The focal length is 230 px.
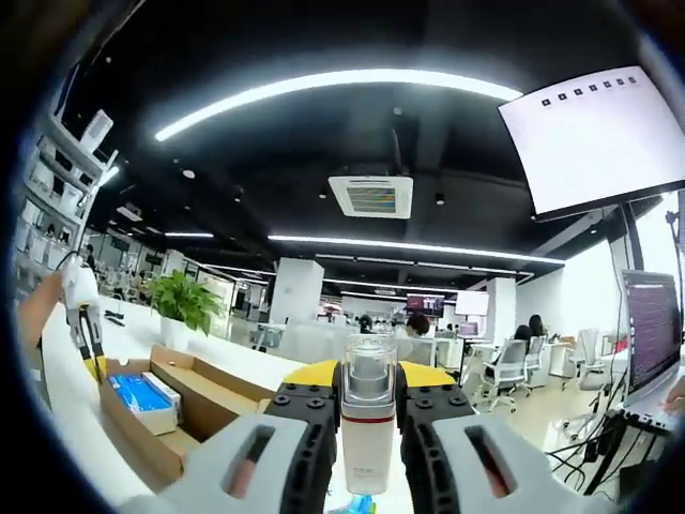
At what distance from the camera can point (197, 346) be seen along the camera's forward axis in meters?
0.808

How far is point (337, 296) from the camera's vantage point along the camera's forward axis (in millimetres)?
4779

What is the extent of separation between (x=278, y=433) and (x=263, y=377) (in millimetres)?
823

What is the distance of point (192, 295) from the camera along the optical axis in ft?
2.341

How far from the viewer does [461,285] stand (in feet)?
16.110

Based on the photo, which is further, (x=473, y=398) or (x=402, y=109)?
(x=473, y=398)

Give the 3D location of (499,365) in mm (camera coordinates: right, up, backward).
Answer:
(1582, -1195, -2016)

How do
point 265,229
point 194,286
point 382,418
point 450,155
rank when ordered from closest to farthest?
point 382,418 → point 194,286 → point 450,155 → point 265,229

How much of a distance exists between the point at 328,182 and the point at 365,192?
538 mm

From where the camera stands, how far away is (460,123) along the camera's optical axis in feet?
5.526

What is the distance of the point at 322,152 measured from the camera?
89.08 inches

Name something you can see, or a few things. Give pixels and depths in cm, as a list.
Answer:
- capped bottle (367, 428): 9.1 cm

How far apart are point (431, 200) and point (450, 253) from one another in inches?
69.16

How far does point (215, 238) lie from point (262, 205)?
7.131ft

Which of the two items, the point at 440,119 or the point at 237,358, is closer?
the point at 237,358

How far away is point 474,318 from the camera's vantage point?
3.156m

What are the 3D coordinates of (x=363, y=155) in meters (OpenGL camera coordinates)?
(0.032, 1.135, -2.258)

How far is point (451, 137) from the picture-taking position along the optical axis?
1862mm
